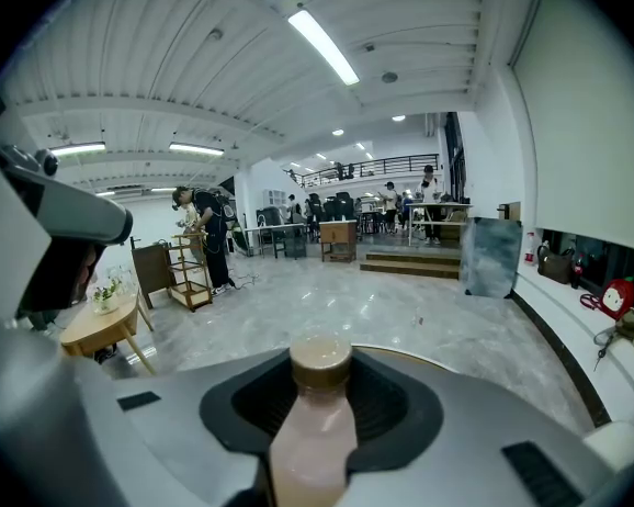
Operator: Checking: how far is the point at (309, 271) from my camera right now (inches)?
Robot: 101.3
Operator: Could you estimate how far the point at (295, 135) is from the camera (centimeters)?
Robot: 322.6
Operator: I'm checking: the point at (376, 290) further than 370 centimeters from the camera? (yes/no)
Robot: No
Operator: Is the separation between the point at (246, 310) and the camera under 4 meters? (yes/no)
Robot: Yes
